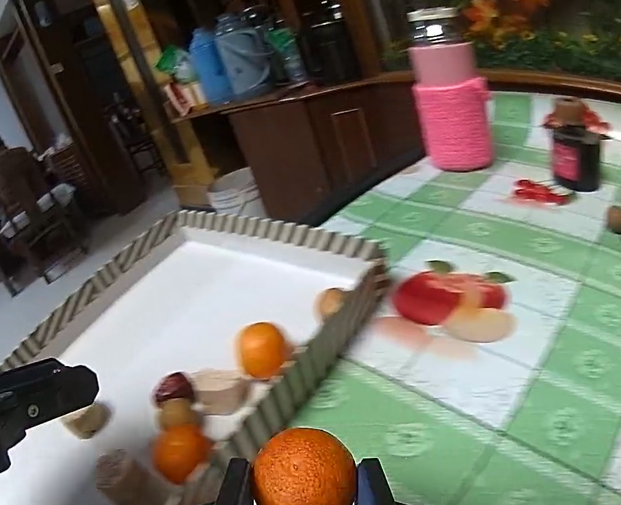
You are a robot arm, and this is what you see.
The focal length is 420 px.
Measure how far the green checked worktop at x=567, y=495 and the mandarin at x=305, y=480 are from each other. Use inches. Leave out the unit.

5.3

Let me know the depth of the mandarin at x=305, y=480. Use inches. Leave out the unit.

3.8

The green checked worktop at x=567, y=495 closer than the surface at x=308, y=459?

No.

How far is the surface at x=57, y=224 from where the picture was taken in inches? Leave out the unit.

112.2

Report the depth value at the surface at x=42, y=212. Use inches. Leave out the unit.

106.6

